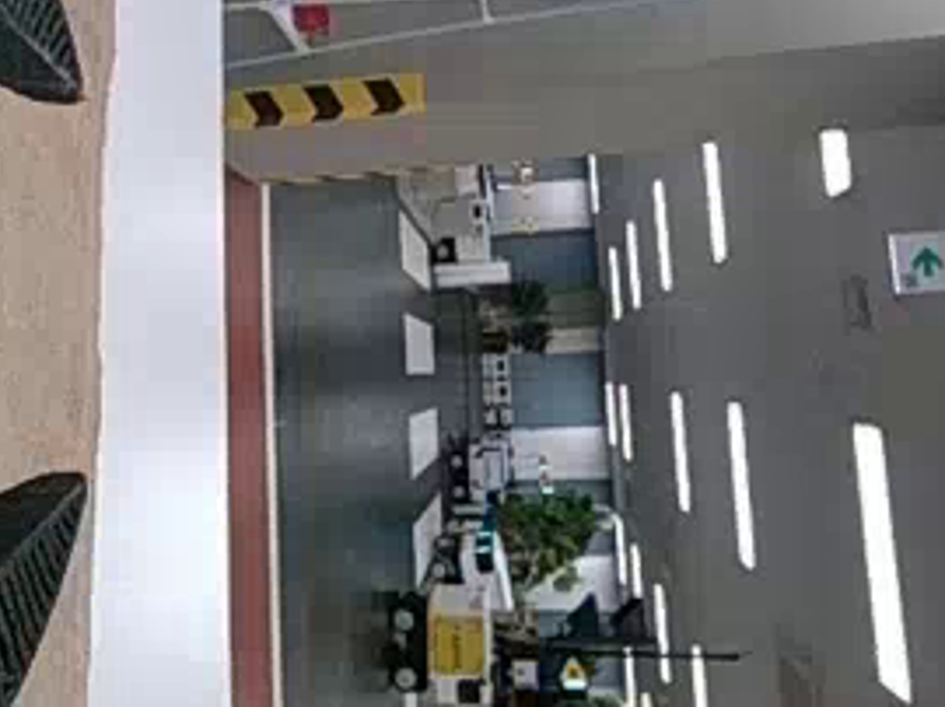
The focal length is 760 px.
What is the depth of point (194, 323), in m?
0.582
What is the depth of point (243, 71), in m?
2.313
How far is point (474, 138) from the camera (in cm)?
263.3
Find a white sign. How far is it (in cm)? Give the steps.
Position in the image: (925, 250)
Edge pixels: (924, 231), (928, 291)
Size in pixels = sqrt((928 - 924)**2 + (291 - 231)**2) = 60 px
True size ~ 21.8 cm
Depth = focal length * true size / size in pixels = 760 * 21.8 / 60 = 276.1 cm
